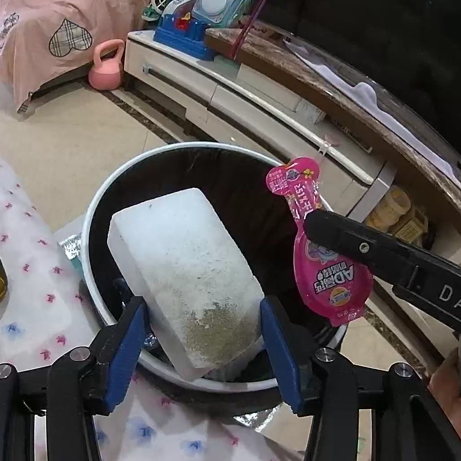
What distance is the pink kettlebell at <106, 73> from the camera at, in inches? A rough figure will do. 44 inches.
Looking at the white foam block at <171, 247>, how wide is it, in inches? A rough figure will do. 2 inches.
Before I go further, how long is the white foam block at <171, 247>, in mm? 77 millimetres.
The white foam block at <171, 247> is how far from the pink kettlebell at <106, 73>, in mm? 1338 millimetres.
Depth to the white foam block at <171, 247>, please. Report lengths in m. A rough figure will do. 0.11 metres.
